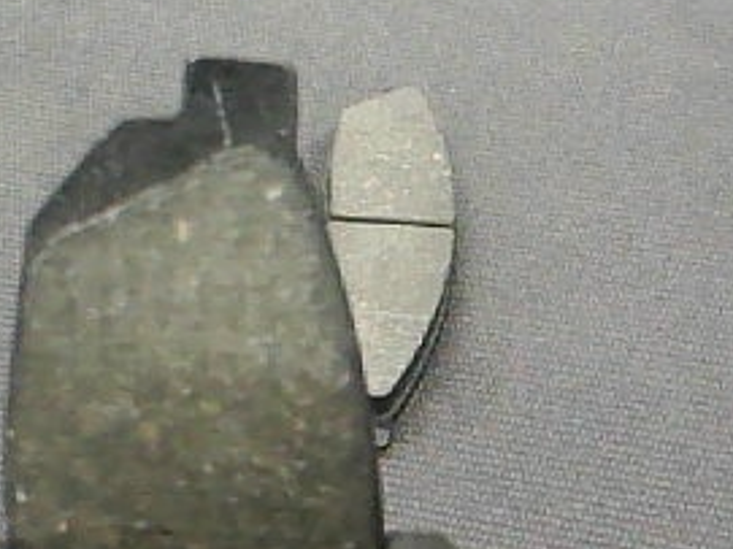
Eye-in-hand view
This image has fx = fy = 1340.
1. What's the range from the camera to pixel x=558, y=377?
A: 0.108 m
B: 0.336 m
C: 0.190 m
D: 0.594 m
B: 0.336 m
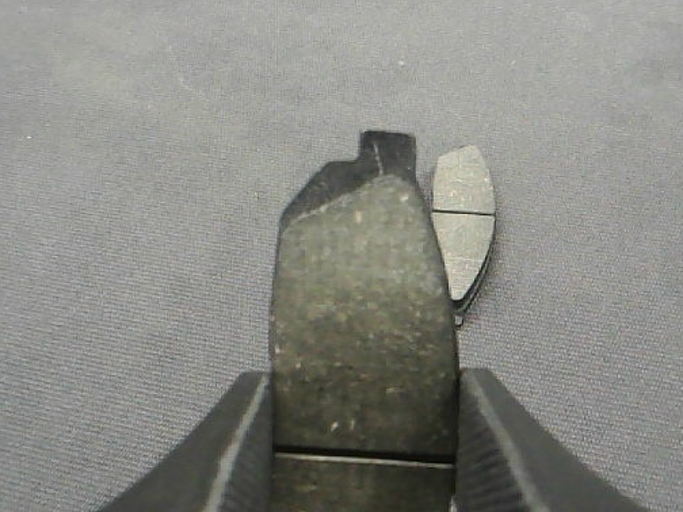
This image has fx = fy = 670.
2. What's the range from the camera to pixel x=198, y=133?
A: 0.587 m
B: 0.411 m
B: 0.411 m
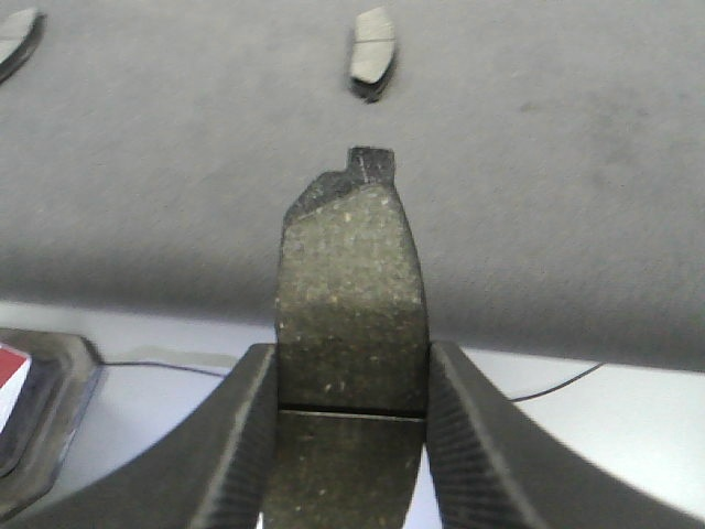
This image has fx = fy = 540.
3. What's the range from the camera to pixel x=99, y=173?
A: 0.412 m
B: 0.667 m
A: 0.412 m
